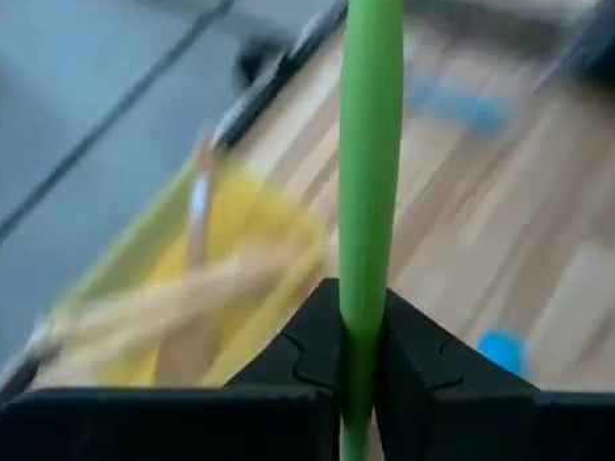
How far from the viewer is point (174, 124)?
1.880 m

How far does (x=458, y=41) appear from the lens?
21.71 inches

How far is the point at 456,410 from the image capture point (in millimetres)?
49

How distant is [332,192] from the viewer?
0.497 metres

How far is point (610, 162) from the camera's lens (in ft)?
1.454

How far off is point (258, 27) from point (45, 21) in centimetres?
130.1

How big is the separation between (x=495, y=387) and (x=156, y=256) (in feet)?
1.578

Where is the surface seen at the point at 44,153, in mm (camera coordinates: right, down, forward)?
(-1217, -355, 1965)

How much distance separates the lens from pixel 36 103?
2.125 metres

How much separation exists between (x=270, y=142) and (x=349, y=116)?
19.14 inches

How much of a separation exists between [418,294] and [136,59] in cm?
213.8

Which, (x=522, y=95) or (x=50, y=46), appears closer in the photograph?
(x=522, y=95)

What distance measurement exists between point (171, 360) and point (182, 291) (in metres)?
0.074

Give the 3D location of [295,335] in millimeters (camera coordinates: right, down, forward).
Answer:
(-2, 19, 75)

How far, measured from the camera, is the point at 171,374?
1.418 feet

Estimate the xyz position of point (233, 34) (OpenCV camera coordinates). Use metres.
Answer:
(-0.354, -0.935, 2.043)

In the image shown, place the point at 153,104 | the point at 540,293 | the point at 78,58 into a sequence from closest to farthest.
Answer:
the point at 540,293, the point at 153,104, the point at 78,58

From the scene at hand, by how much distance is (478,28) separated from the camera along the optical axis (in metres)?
0.551

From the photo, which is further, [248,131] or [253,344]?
[248,131]

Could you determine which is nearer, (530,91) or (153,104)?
(530,91)

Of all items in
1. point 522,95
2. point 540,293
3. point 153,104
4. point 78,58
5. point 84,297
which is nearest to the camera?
point 540,293

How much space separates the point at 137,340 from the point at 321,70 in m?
0.408

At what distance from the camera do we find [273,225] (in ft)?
1.606
